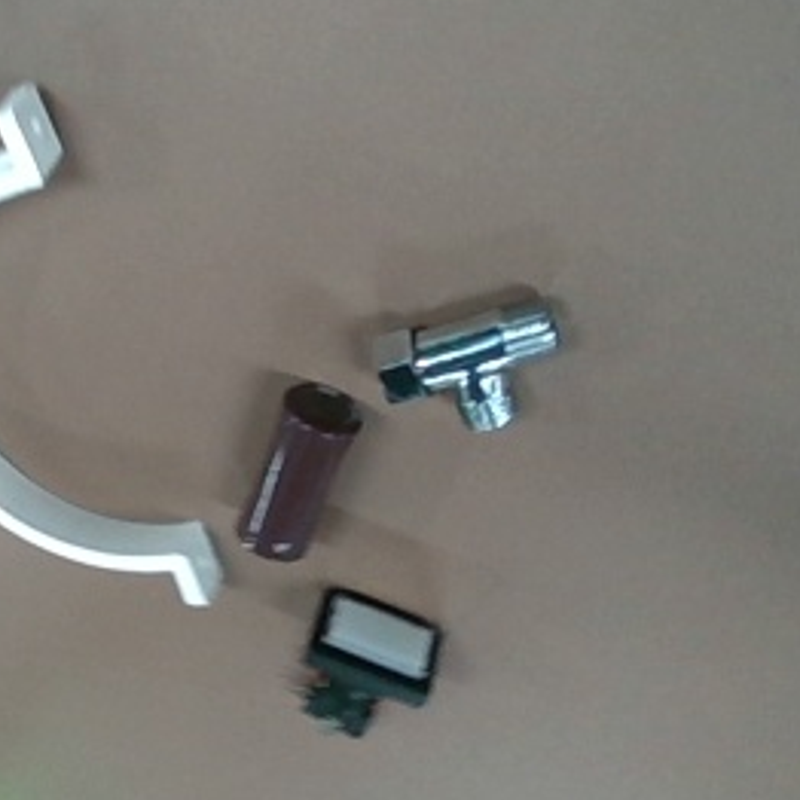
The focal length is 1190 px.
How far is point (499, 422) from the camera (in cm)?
39.5
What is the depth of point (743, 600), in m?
0.429
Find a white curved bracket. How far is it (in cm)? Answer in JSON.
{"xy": [93, 538], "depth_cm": 46.3}
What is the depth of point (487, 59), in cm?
34.9
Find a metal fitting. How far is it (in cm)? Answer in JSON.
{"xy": [465, 361], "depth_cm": 38.2}
